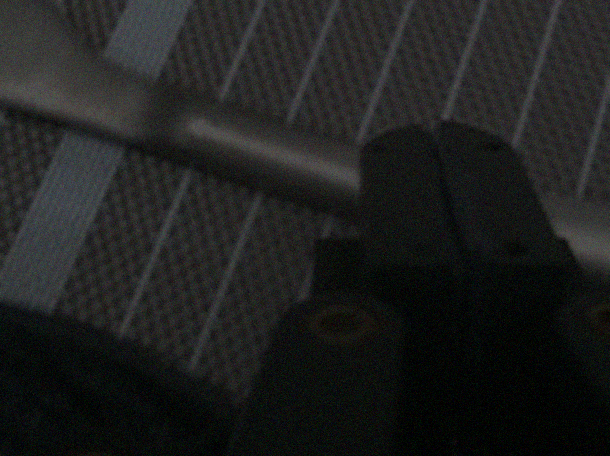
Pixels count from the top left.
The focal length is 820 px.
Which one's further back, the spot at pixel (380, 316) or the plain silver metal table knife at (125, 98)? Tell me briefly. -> The plain silver metal table knife at (125, 98) is further.
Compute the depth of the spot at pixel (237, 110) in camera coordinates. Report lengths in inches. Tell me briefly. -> The spot at pixel (237, 110) sits about 5.5 inches away.
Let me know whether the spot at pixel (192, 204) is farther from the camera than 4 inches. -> yes
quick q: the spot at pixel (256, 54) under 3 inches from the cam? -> no
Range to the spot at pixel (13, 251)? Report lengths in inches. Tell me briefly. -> Close to 5.5 inches.
